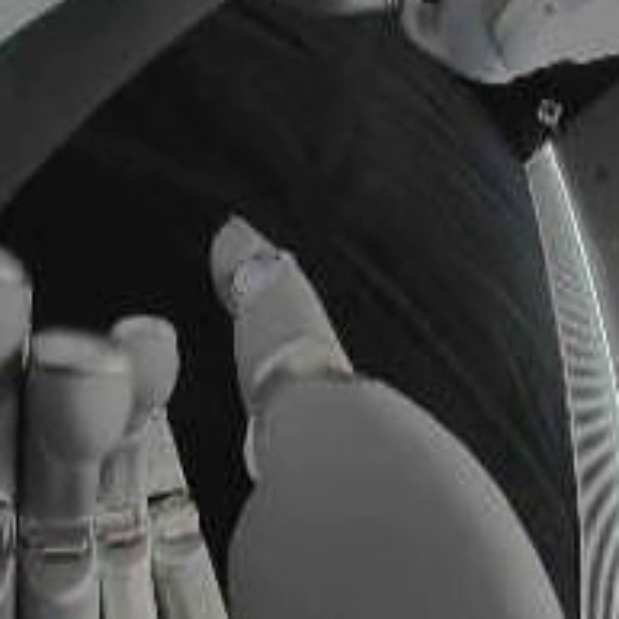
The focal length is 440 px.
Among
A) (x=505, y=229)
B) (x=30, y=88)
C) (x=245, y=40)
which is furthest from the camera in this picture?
(x=505, y=229)

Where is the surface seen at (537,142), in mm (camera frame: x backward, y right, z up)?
(-2843, 1600, 979)

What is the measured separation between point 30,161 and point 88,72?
0.080 meters

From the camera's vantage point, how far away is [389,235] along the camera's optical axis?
1313 mm

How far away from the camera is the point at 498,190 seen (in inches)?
88.36

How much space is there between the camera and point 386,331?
1.121m

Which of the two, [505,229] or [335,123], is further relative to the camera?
[505,229]

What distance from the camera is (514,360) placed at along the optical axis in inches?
61.82

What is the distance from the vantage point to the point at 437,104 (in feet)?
7.072

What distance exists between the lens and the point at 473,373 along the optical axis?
4.360 ft

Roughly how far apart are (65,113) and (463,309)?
4.360 ft

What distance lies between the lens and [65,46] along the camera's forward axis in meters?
0.263

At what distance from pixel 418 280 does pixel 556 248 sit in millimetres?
1526

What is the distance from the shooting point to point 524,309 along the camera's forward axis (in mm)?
1831

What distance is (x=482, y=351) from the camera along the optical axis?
142.3 cm

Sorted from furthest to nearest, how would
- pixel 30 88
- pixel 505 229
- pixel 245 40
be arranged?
pixel 505 229
pixel 245 40
pixel 30 88

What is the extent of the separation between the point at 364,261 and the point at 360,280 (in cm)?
6.4

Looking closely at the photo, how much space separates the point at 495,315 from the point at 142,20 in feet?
4.943

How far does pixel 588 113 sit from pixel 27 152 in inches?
125.34

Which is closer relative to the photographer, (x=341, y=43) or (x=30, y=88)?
(x=30, y=88)

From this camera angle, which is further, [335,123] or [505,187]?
[505,187]

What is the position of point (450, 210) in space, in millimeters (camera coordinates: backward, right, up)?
(-1692, 557, 324)

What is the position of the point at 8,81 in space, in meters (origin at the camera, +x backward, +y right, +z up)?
(-0.216, -0.176, 0.122)
